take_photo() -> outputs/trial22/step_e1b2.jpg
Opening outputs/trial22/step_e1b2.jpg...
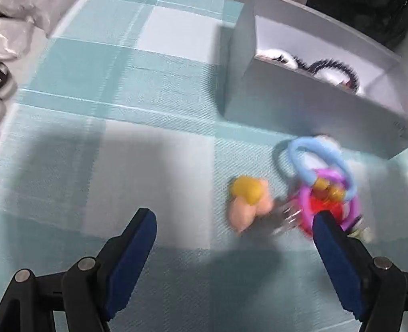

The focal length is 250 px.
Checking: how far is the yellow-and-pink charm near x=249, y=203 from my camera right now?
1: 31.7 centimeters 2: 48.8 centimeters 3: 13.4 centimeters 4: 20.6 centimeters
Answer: 3
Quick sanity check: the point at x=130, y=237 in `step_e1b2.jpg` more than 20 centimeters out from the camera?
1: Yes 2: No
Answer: 2
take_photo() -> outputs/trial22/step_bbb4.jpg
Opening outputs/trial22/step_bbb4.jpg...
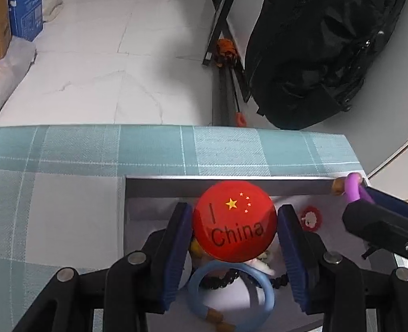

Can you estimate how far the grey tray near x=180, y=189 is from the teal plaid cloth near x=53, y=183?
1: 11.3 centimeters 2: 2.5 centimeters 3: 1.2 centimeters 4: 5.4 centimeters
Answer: 1
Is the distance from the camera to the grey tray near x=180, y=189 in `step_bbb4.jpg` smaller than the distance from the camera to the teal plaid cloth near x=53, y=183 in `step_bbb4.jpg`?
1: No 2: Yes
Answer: 2
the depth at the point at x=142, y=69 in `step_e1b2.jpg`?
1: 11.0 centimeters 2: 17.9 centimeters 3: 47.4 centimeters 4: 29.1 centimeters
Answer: 2
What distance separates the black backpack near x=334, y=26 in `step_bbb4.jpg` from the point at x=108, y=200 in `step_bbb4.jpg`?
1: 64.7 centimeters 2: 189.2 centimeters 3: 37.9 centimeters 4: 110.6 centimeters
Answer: 3
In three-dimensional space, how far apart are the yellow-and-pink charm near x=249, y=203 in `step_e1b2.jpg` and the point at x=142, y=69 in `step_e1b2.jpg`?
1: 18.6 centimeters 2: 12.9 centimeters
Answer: 2
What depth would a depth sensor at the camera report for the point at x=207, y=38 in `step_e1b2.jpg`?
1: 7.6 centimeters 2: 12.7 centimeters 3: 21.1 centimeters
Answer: 3
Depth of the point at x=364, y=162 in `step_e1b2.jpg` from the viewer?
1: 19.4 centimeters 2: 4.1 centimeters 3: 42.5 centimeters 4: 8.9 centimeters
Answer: 1
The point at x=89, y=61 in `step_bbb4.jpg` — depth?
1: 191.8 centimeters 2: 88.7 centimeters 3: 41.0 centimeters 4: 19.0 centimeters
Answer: 2
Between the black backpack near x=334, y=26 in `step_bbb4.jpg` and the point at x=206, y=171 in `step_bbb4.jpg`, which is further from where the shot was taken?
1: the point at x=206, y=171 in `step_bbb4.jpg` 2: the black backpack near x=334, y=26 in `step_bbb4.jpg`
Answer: 2
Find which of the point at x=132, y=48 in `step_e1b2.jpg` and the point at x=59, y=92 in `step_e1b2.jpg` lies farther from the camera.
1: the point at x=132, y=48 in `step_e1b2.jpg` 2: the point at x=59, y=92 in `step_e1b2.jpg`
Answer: 1
